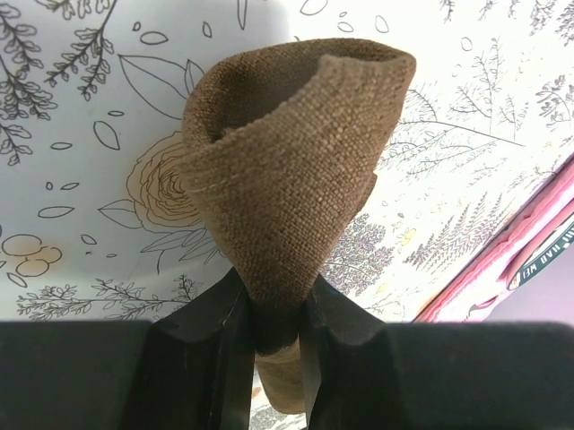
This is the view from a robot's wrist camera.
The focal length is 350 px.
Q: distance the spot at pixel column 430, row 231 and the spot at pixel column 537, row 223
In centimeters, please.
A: 17 centimeters.
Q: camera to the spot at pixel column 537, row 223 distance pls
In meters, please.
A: 0.35 meters.
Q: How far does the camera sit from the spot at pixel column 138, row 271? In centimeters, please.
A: 13 centimeters.
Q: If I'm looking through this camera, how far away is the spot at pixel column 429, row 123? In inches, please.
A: 7 inches.
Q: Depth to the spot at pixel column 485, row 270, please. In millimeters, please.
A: 375 millimeters.
